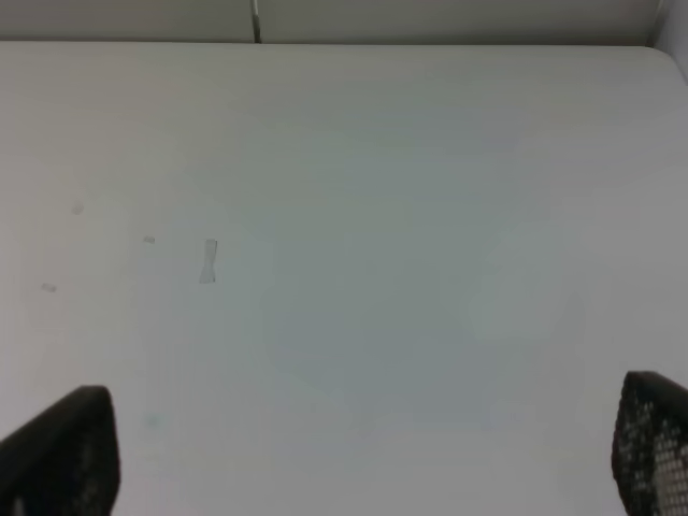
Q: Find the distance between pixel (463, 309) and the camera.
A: around 0.452 m
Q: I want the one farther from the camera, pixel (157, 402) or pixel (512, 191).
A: pixel (512, 191)
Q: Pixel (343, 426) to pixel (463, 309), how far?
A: around 0.120 m
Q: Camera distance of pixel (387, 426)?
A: around 0.395 m
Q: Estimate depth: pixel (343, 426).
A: around 0.395 m
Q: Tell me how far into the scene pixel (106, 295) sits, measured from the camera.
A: around 0.448 m
